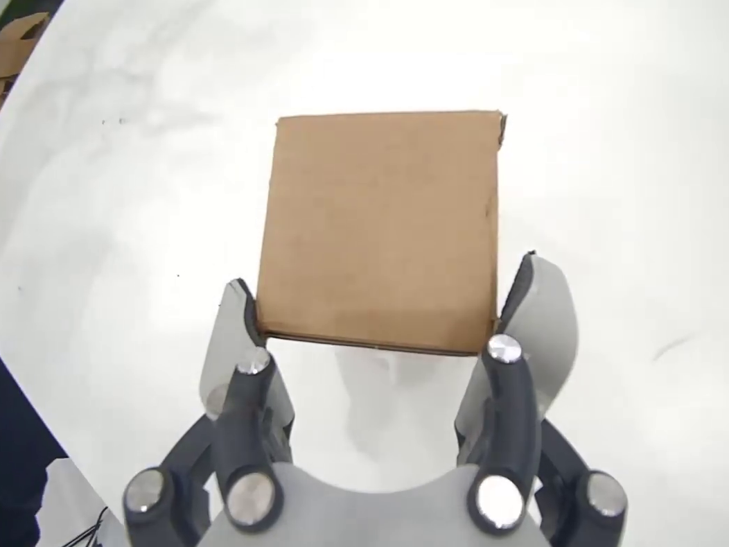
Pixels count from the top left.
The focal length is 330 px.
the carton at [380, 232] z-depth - 4.2 inches
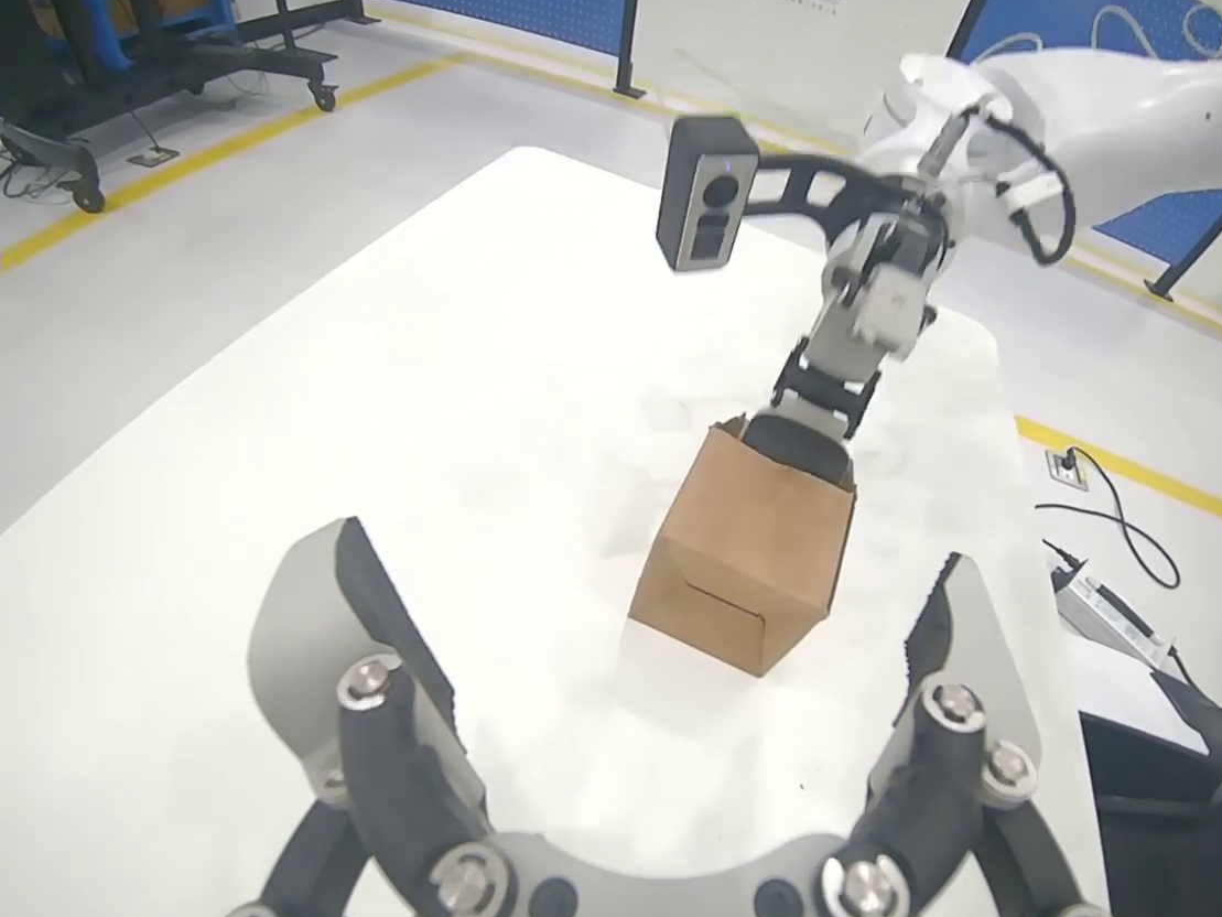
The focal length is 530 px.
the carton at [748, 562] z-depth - 9.1 inches
